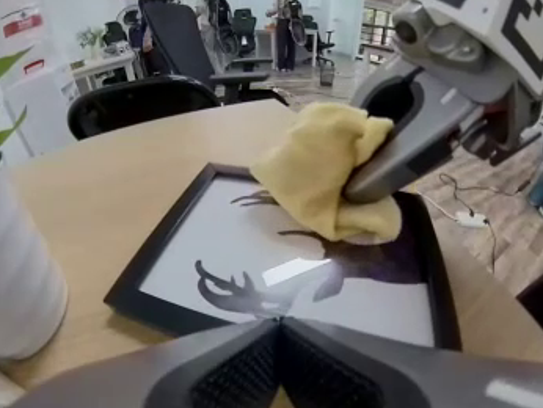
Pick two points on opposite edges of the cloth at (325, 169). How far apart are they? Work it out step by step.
Actual size: about 8.9 cm
Opposite edges: (325, 102), (325, 239)
Size in the image = 239 - 102 = 137 px
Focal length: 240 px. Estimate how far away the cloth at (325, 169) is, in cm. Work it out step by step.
Distance = focal length * actual size / size in the image = 240 * 8.9 / 137 = 15.6 cm
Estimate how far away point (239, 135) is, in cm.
29.4
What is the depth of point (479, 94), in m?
0.094
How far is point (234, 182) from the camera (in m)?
0.206
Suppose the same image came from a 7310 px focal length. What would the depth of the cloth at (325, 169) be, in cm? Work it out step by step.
Distance = focal length * actual size / size in the image = 7310 * 8.9 / 137 = 474.9 cm
